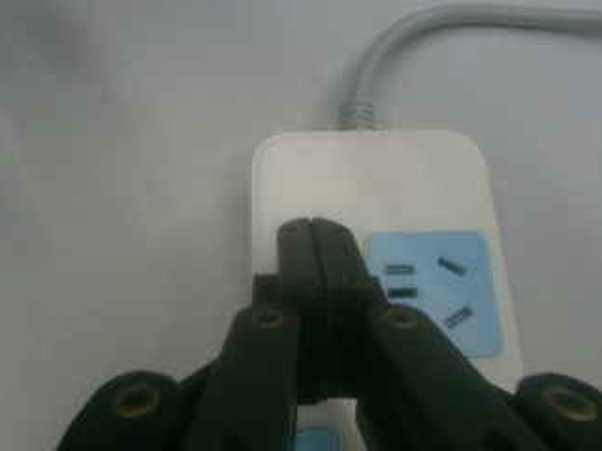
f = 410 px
In this image, the depth of the spot at (525, 202) is roughly 15.3cm.
Comparing the spot at (335, 277) and the spot at (441, 138), the more distant object is the spot at (441, 138).
The spot at (335, 277) and the spot at (471, 280) sit about 5.2cm from each other.
The vector from the spot at (185, 104) to the spot at (46, 121) has a length of 5.4cm.
Measured from the camera, the spot at (46, 121) is 15.1cm away.
Looking at the spot at (185, 104) and the spot at (471, 280), the one further back is the spot at (185, 104).
Looking through the camera, the spot at (100, 260) is about 13.7cm away.
